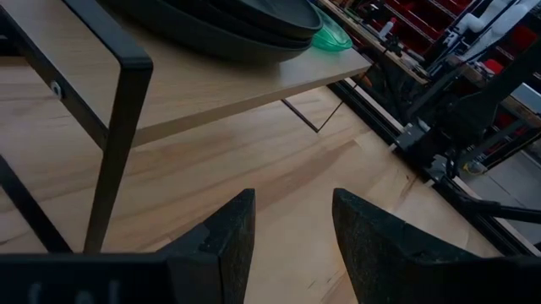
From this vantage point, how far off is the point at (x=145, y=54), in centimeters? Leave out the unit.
9.3
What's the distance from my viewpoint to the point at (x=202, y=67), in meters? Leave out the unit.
0.169
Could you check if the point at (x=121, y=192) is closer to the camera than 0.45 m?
Yep
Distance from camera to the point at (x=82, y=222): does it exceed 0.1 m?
Yep
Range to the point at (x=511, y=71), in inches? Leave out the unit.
20.0
